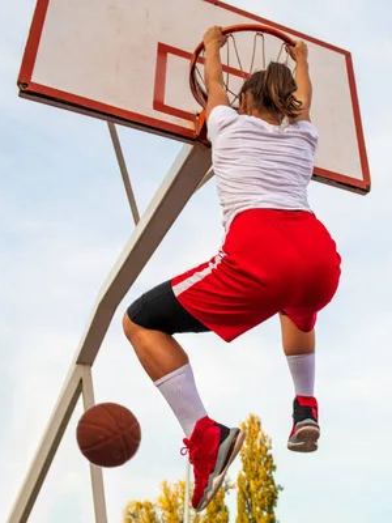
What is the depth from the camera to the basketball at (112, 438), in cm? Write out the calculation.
Edge pixels: (76, 434), (141, 434)
Physical size parallel to the image plane ≈ 23.2 cm
Size in the image = 141 - 76 = 65 px
Focal length ≈ 710 px
Distance from the camera = focal length × physical size / size in the image = 710 × 23.2 / 65 = 253.4 cm
